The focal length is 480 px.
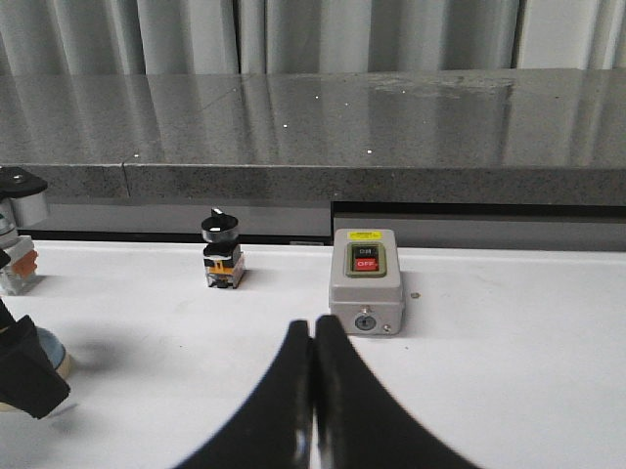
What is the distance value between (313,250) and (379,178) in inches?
4.29

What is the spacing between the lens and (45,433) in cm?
32.0

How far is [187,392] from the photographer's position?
1.148ft

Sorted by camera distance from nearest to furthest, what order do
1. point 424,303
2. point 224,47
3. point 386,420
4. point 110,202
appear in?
point 386,420
point 424,303
point 110,202
point 224,47

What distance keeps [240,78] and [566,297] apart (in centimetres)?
78.3

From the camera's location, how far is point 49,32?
1123mm

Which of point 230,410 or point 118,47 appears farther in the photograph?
point 118,47

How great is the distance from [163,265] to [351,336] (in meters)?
0.228

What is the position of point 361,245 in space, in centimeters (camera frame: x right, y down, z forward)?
(4.6, 2.0, 42.7)

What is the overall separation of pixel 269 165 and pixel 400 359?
9.31 inches

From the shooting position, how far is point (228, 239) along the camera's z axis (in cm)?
44.6

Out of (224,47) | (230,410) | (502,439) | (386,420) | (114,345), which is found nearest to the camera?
(386,420)

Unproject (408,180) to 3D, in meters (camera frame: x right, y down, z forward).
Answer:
(0.099, -0.043, 0.482)

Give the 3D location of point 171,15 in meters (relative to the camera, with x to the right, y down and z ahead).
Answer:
(-0.301, -0.454, 1.058)

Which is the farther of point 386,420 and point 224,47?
point 224,47

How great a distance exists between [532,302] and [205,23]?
880 millimetres

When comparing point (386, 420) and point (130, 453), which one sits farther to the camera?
point (130, 453)

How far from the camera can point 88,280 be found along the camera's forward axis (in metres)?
0.489

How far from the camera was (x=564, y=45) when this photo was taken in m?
0.976

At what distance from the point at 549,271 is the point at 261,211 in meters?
0.300

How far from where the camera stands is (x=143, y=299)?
17.95 inches

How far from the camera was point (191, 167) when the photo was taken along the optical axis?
50.7 centimetres

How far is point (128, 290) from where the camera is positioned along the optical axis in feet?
1.544
